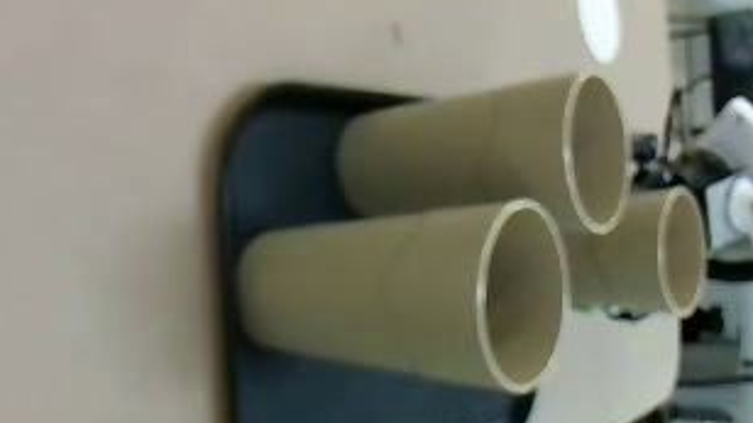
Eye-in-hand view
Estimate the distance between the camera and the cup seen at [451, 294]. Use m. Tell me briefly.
Somewhere near 0.371 m.
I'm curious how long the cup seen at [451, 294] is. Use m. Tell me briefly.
I'd guess 0.166 m.
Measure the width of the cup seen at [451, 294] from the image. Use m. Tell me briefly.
I'd put it at 0.071 m.
